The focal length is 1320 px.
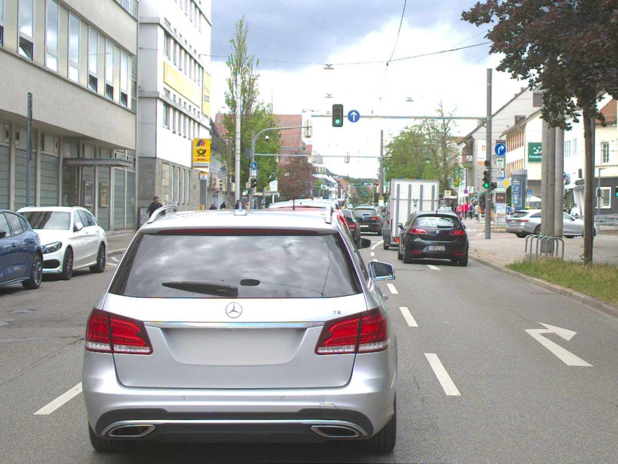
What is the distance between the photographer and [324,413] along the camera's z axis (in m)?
6.90

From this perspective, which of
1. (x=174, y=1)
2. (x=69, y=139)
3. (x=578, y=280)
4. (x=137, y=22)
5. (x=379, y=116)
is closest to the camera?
(x=578, y=280)

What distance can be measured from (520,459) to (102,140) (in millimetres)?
43382

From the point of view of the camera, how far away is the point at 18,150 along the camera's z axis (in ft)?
129

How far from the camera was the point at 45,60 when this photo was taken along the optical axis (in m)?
39.1

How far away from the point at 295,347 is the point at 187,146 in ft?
211

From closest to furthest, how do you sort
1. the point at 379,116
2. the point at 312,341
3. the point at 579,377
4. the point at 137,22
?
1. the point at 312,341
2. the point at 579,377
3. the point at 137,22
4. the point at 379,116

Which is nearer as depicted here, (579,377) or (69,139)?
(579,377)

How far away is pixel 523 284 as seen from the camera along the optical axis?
27020 millimetres

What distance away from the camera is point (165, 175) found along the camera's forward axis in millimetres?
63912

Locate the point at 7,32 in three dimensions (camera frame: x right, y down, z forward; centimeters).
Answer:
(-809, -532, 3567)

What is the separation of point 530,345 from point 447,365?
2.46 m

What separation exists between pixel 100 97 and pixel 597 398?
37767 mm

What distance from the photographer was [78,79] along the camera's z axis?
140 ft

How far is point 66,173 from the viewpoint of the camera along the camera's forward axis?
45.9 meters

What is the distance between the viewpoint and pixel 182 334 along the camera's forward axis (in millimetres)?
6938

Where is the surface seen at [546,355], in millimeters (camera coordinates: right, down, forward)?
(2515, 1297, 13978)

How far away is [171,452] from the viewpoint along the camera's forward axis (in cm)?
781

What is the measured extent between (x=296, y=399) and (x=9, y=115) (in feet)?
104

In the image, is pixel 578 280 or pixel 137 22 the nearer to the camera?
pixel 578 280

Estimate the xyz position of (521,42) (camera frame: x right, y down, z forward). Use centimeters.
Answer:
(489, -432, 3038)

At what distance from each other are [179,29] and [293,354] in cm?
6003

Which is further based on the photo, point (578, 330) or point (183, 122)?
point (183, 122)
